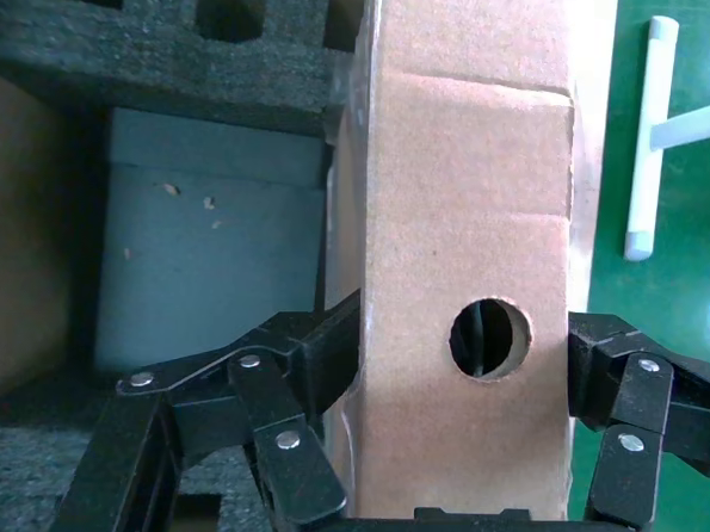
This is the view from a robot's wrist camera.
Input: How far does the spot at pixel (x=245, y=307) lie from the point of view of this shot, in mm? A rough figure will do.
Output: Approximately 436 millimeters
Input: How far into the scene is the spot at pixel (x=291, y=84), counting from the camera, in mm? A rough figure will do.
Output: Approximately 335 millimeters
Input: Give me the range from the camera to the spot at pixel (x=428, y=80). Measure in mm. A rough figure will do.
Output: Approximately 120 millimeters
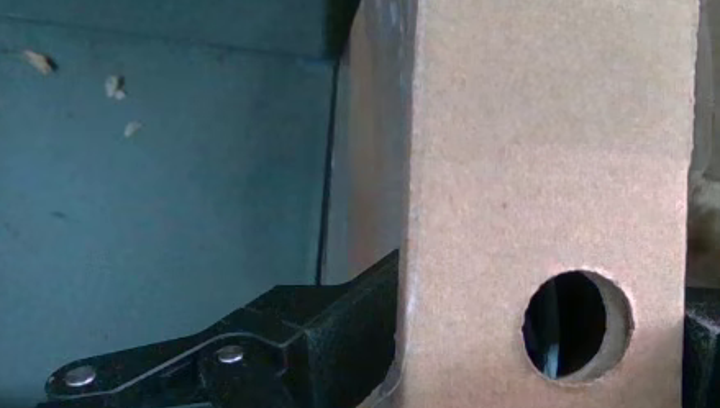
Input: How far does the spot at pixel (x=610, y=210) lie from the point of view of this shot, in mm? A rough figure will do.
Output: Approximately 118 millimeters
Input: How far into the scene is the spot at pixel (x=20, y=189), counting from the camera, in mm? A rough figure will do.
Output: Approximately 318 millimeters
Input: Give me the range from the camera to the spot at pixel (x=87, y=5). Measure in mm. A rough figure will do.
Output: Approximately 298 millimeters
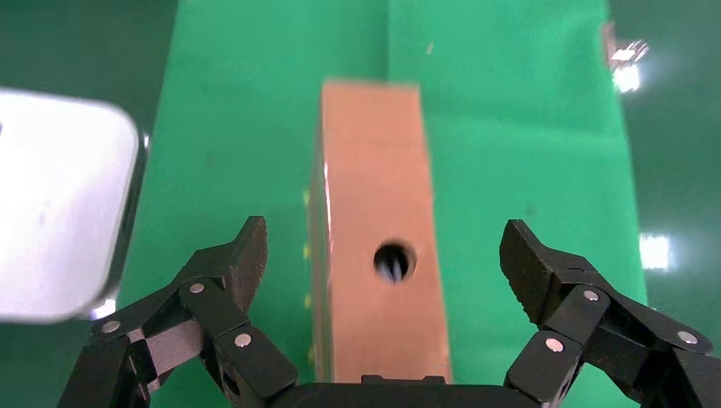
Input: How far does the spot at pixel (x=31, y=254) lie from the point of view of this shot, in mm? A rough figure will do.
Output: Approximately 397 millimeters
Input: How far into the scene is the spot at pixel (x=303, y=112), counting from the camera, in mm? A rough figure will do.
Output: Approximately 442 millimeters
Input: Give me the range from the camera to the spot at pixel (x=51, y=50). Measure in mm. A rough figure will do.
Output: Approximately 454 millimeters
